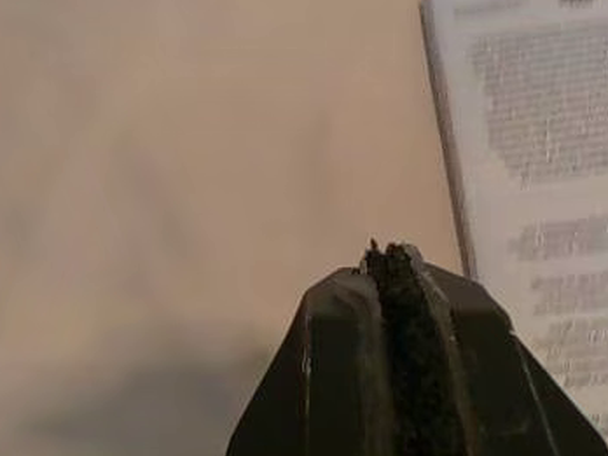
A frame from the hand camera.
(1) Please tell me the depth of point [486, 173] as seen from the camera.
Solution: Maybe 24.3 centimetres.
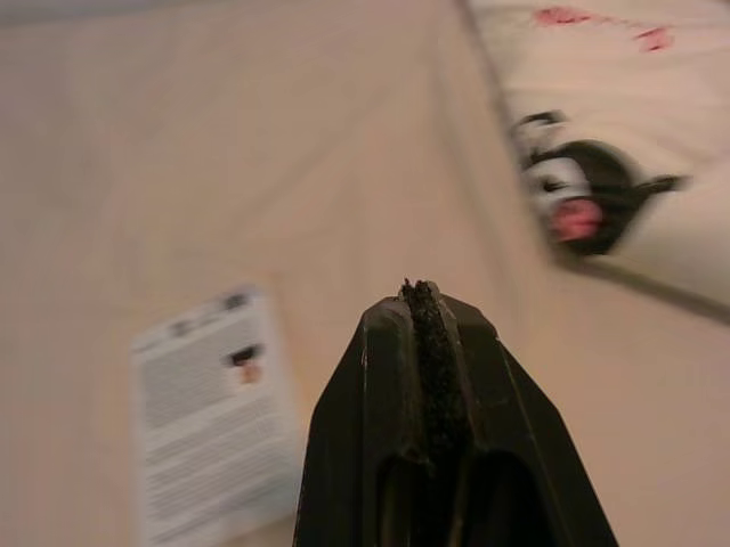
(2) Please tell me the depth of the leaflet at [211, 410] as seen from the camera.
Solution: Maybe 36.9 centimetres.
